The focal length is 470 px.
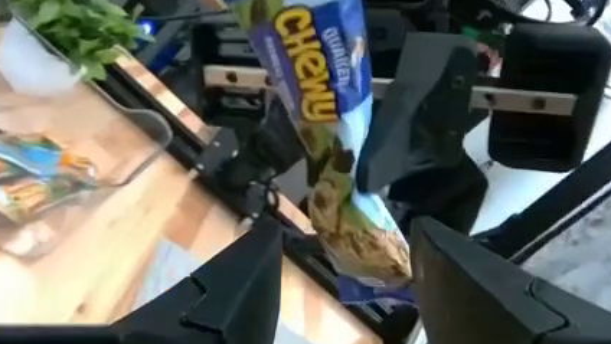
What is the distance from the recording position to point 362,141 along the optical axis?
0.468ft

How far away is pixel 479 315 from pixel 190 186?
62.9 centimetres

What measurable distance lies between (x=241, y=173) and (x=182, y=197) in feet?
0.355

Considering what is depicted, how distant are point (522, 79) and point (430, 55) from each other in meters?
0.043

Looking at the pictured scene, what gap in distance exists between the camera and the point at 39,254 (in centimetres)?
39.5

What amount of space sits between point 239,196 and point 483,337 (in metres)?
0.654

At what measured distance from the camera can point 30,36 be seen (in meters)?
0.482

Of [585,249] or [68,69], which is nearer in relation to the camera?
[68,69]

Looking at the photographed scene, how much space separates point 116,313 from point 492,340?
1.340ft

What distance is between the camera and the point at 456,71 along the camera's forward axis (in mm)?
192

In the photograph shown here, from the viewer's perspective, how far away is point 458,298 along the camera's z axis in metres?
0.079

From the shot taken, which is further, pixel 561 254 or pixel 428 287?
pixel 561 254

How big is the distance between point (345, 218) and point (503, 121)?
0.106 meters

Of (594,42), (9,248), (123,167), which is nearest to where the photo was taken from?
(594,42)

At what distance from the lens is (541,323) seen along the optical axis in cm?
6.1

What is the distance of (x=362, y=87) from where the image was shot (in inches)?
5.28

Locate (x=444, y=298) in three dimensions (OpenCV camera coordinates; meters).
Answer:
(0.025, 0.023, 0.086)

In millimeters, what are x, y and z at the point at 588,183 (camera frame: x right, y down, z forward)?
(412, 17, 673)

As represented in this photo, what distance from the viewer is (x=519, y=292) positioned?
0.226ft

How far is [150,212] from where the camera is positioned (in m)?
0.558

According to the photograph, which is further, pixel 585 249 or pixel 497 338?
pixel 585 249

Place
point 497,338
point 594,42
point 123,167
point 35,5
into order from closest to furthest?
point 497,338 < point 594,42 < point 35,5 < point 123,167

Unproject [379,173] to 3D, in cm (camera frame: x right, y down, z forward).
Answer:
(2.4, 0.0, 15.1)
